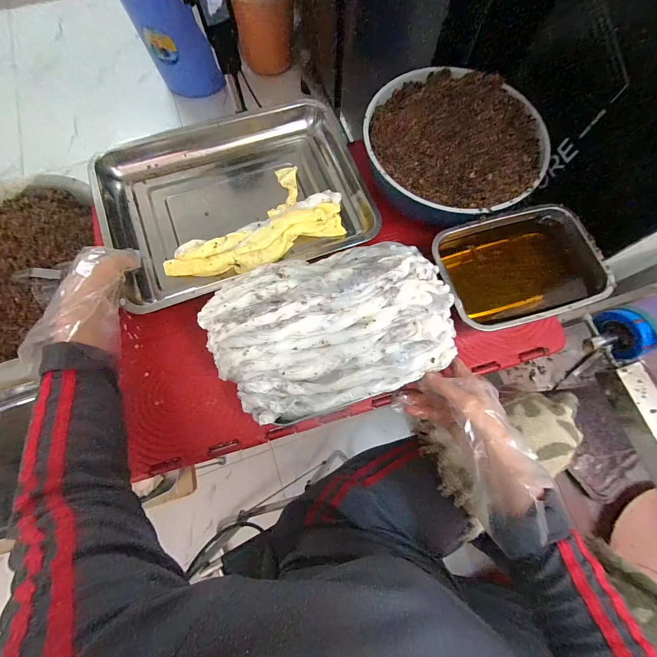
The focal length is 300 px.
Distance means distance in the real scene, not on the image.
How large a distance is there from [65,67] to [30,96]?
180mm

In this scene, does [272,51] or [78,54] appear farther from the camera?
[78,54]

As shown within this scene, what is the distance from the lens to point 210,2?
48.3 cm

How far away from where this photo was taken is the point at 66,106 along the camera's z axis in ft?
3.724

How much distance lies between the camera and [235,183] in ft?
1.652

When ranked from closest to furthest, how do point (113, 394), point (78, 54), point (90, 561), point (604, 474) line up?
point (90, 561) < point (113, 394) < point (604, 474) < point (78, 54)

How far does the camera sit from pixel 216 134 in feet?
1.926

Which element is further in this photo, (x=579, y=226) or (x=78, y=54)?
(x=78, y=54)

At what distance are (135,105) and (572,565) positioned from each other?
5.559 feet

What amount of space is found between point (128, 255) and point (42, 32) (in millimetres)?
1557

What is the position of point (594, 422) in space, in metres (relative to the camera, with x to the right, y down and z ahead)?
(0.533, 0.189, 0.600)

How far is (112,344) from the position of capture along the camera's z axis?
355mm

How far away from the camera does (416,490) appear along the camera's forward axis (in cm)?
43.7

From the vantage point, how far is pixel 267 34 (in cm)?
101.8

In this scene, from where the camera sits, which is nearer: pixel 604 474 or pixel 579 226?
pixel 579 226

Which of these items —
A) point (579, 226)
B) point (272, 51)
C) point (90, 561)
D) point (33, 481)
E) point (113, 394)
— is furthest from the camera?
point (272, 51)

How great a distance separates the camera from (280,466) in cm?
82.1

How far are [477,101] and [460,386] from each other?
387 millimetres

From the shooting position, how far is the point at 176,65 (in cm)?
106.2

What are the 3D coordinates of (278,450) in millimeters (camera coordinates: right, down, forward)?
(-139, 340, 830)

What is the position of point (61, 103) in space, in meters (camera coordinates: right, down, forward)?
(-1.012, -0.853, 1.133)

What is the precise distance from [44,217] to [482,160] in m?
0.755

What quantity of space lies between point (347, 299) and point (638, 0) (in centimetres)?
43.3
